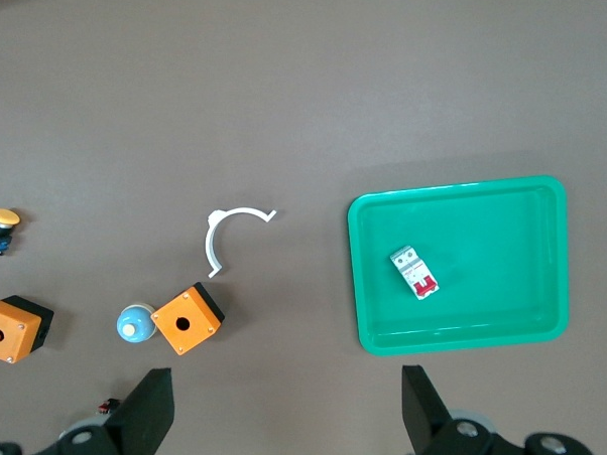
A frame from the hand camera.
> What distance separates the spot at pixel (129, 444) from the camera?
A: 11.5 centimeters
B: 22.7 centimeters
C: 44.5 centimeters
A
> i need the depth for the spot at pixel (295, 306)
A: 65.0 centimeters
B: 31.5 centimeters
A
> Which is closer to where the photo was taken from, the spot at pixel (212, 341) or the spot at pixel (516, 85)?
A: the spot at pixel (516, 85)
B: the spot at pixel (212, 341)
A
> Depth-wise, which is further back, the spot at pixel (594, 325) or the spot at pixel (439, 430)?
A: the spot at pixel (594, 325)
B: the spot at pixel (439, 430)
A
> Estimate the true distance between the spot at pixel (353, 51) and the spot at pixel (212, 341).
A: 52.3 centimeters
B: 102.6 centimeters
A
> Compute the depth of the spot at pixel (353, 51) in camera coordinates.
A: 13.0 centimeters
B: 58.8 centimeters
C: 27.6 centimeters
B
